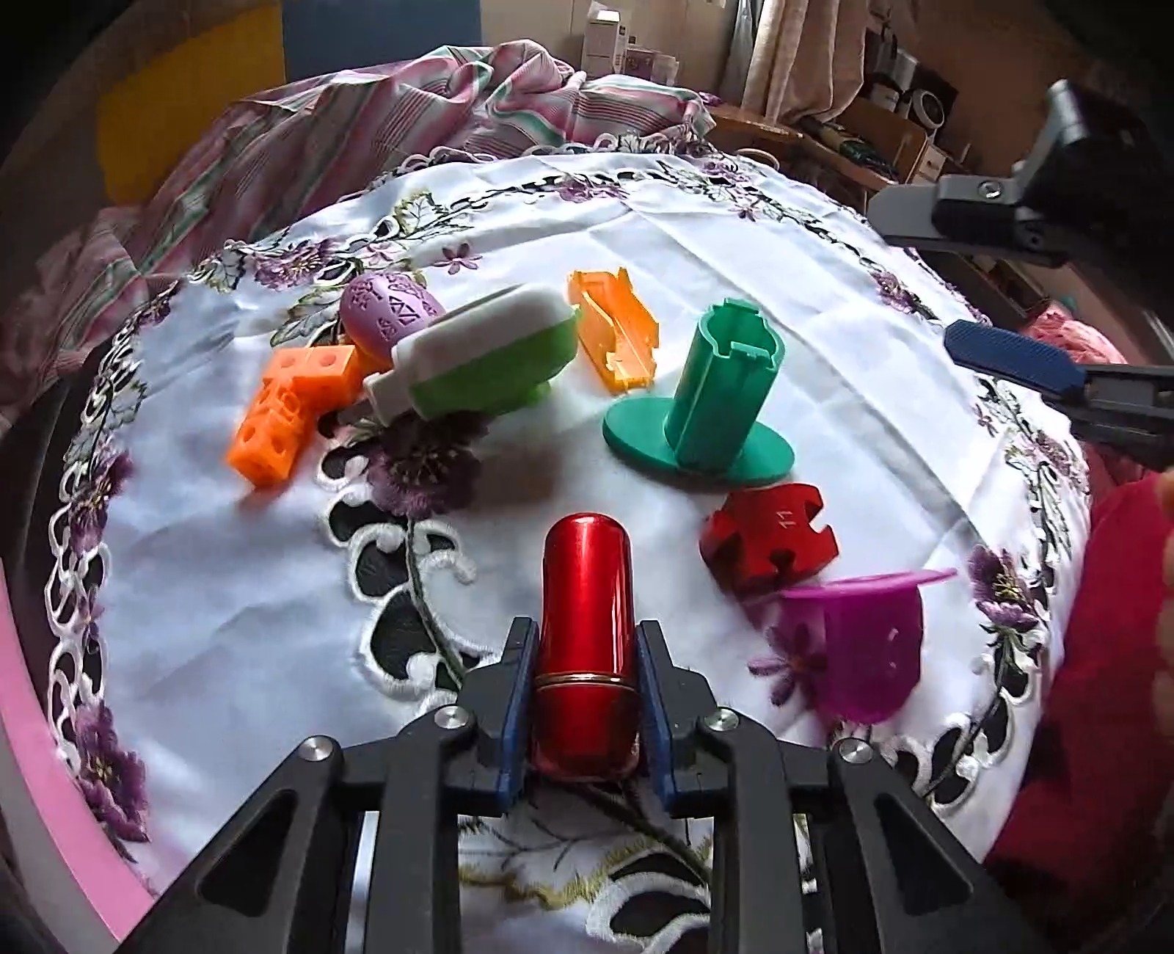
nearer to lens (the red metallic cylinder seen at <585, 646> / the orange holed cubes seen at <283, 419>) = red metallic cylinder
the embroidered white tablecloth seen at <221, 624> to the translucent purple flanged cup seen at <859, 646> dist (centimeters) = 19.7
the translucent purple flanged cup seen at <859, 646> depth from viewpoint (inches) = 4.0
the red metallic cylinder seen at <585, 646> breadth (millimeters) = 24
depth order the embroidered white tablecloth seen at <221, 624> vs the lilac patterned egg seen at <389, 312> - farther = lilac patterned egg
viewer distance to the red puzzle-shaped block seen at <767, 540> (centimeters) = 13.5
